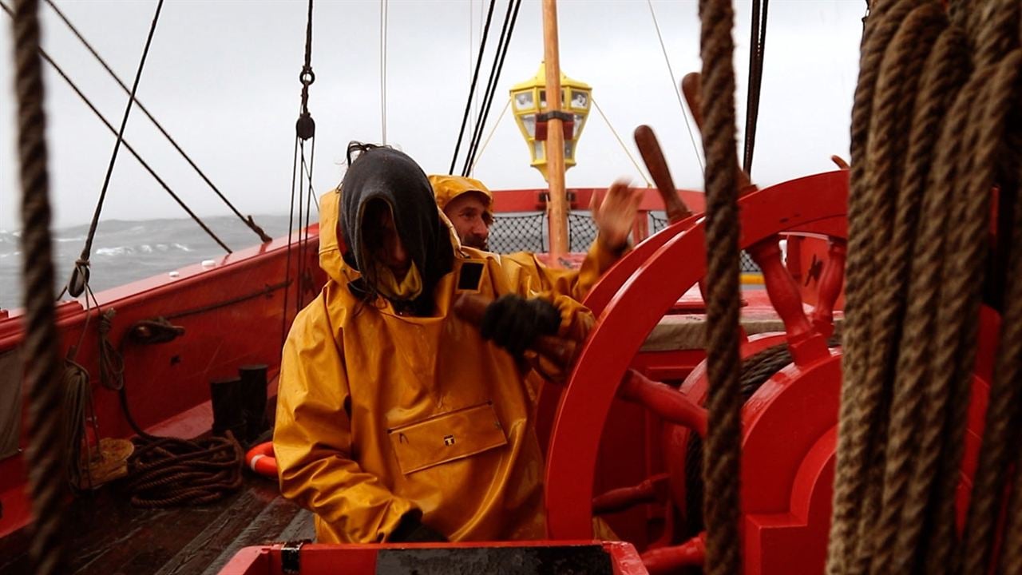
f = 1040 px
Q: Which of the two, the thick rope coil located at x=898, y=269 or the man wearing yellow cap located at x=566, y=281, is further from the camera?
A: the man wearing yellow cap
